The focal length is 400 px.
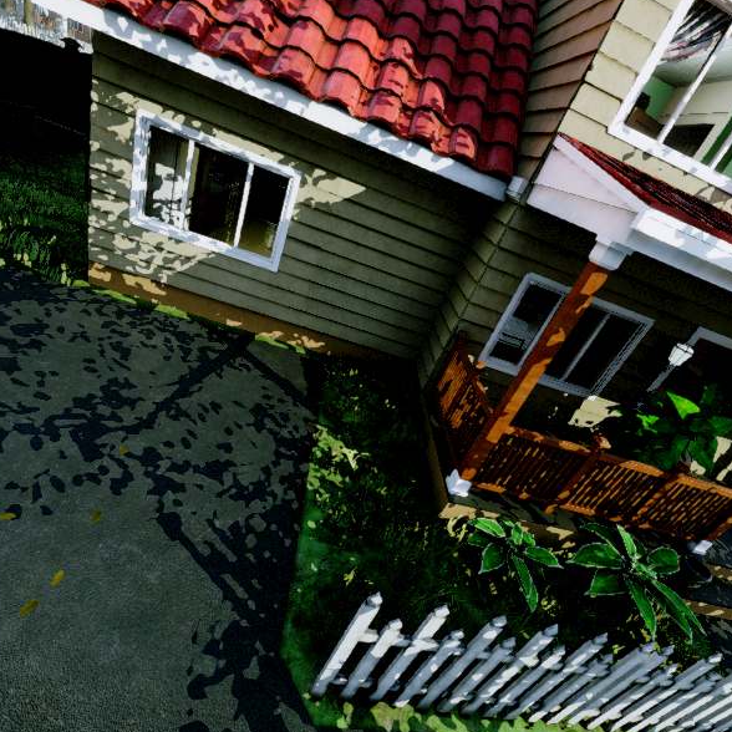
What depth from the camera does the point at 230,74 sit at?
4.21m

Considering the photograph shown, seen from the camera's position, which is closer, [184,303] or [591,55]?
[591,55]

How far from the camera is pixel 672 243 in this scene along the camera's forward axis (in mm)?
2728

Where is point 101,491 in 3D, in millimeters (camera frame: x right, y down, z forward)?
(-2199, 1039, 3408)

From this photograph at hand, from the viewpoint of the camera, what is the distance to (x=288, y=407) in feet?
16.6

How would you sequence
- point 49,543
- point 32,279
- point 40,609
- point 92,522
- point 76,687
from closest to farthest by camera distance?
point 76,687 < point 40,609 < point 49,543 < point 92,522 < point 32,279

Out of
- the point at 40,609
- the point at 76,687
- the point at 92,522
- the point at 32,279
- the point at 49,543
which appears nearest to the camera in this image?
the point at 76,687

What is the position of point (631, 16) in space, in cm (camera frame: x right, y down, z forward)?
(252, -330, 364)

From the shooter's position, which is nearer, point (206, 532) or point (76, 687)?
point (76, 687)

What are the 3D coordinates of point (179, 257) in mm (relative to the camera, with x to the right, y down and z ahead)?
(-2614, -1541, 5681)

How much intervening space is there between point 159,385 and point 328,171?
3.34 meters

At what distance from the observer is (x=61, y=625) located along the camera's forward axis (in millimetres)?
2638

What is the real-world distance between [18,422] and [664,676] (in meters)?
5.50

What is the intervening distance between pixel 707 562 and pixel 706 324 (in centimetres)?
304

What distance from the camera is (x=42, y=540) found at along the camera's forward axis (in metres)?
2.98

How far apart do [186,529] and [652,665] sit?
3.57 meters

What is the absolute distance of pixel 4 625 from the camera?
255 cm

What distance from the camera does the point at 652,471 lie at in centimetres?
417

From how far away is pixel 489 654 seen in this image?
2555 mm

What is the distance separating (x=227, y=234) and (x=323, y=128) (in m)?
4.39

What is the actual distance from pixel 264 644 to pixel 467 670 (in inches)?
63.4

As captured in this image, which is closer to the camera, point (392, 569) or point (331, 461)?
point (392, 569)

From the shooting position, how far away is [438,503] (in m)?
4.32
